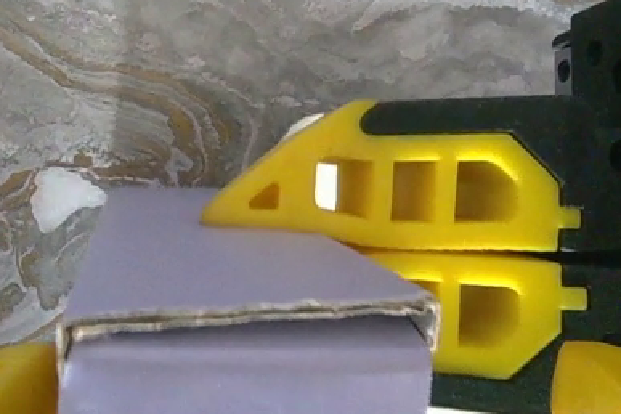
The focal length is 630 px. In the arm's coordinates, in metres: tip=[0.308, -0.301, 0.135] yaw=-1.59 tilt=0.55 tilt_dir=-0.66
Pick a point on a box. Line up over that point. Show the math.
Box: pixel (247, 368)
Where the gripper would land: (312, 380)
Offset right in the picture ≈ -0.016 m
Offset up in the picture ≈ 0.012 m
Picture right, in the arm's axes = (cos(yaw), sin(yaw)) = (cos(-1.59), sin(-1.59)) = (-0.019, -1.000)
Picture up, in the arm's axes = (-sin(yaw), cos(yaw)) = (1.000, -0.019)
Move = offset right × picture right + offset up × picture up = -0.016 × (-0.019, -1.000) + 0.012 × (1.000, -0.019) = (0.012, 0.016) m
Goal = tip + move = (0.308, -0.301) + (0.012, 0.016) = (0.320, -0.285) m
Distance to move = √(0.012² + 0.016²) = 0.02000 m
Already lined up (within 0.02 m)? 0.02000 ≥ 0.02, so no
